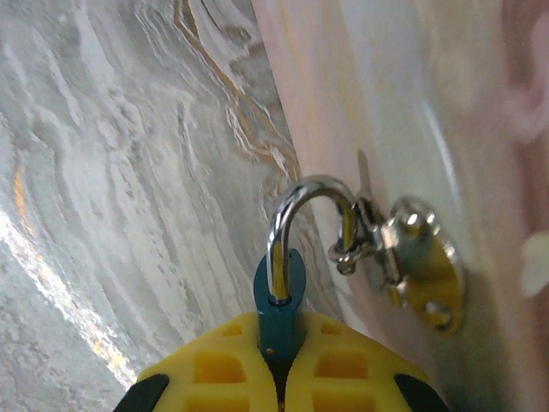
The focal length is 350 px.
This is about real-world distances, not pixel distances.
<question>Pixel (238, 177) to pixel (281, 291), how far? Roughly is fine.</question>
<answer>about 0.06 meters</answer>
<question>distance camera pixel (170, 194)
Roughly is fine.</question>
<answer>about 0.12 meters</answer>
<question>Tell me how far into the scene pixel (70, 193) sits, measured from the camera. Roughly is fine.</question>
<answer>about 0.11 meters</answer>
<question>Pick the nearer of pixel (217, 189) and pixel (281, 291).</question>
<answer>pixel (281, 291)</answer>
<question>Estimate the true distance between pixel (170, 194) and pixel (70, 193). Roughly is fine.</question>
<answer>about 0.03 meters</answer>
